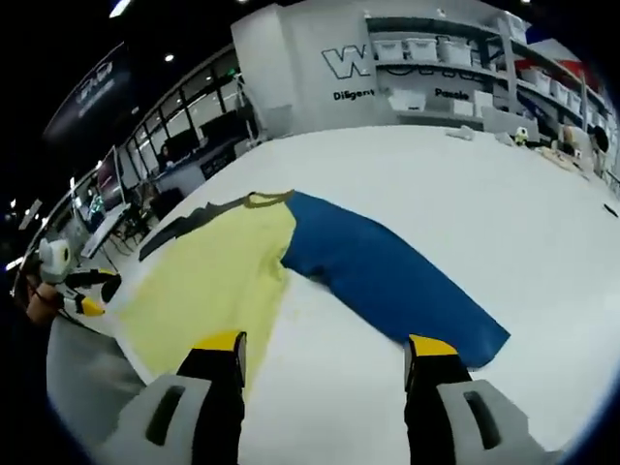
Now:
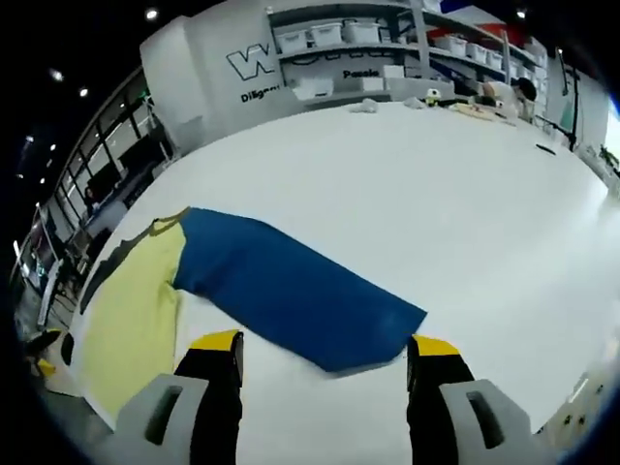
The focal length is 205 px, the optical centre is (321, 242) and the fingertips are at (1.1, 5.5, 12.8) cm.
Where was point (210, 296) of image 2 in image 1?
[327, 283]
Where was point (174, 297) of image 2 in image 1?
[282, 276]
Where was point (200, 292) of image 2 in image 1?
[315, 276]
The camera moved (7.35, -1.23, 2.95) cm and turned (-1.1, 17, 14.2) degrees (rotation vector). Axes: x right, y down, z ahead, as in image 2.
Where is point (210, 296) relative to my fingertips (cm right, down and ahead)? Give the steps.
Match in image 1: (327, 283)
Lens distortion: too large to triangulate
Depth by eye ~ 20.5 cm
Right of the camera ~ -12.8 cm
Down from the camera ~ 6.3 cm
From the fingertips = (right, down, depth) - fingertips = (-12.8, 6.3, 20.5) - (1.1, 5.5, 12.8) = (-13.9, 0.8, 7.7) cm
Between the fingers? no
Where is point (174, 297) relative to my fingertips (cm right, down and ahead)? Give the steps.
Match in image 1: (282, 276)
Lens distortion: too large to triangulate
Depth by eye ~ 21.3 cm
Right of the camera ~ -19.5 cm
Down from the camera ~ 7.4 cm
From the fingertips = (right, down, depth) - fingertips = (-19.5, 7.4, 21.3) - (1.1, 5.5, 12.8) = (-20.6, 1.9, 8.5) cm
Between the fingers? no
